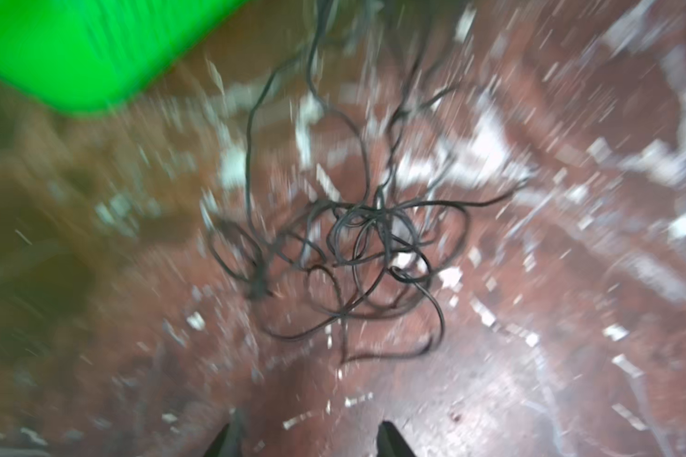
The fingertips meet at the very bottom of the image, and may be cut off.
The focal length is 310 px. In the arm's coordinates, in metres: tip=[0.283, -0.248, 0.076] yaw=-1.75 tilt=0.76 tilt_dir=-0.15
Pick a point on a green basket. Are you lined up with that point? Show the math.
Green basket: at (80, 43)
Where the gripper would land, going straight down: (308, 415)
Gap right in the picture ≈ -0.091 m
Gap up in the picture ≈ 0.137 m
Picture right, in the arm's axes = (cos(yaw), sin(yaw)) = (cos(-1.75), sin(-1.75)) = (-0.178, -0.984)
Picture up, in the arm's axes = (-sin(yaw), cos(yaw)) = (0.984, -0.178)
Move = gap right · picture right + gap up · picture up = -0.091 · (-0.178, -0.984) + 0.137 · (0.984, -0.178) = (0.151, 0.065) m
Goal = tip + move = (0.283, -0.248) + (0.151, 0.065) = (0.434, -0.183) m
Length of the move = √(0.151² + 0.065²) = 0.164 m
Lined up (within 0.02 m)? 0.164 ≥ 0.02, so no
